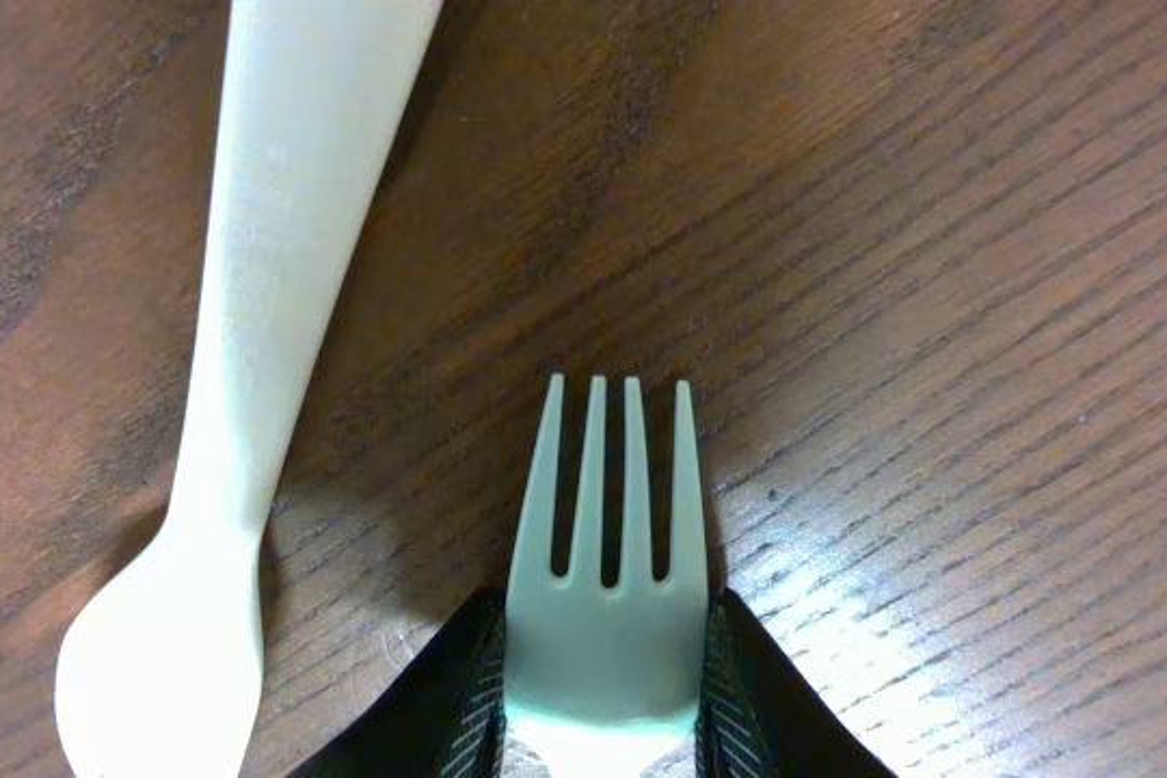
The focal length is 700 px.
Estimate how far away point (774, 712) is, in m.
0.064
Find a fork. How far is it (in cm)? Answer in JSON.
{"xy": [601, 645], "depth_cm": 8.7}
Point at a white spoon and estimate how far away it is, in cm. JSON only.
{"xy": [161, 662], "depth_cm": 9.0}
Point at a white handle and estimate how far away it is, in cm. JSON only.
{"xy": [325, 55], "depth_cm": 7.1}
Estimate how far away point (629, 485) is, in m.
0.087
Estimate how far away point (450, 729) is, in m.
0.066
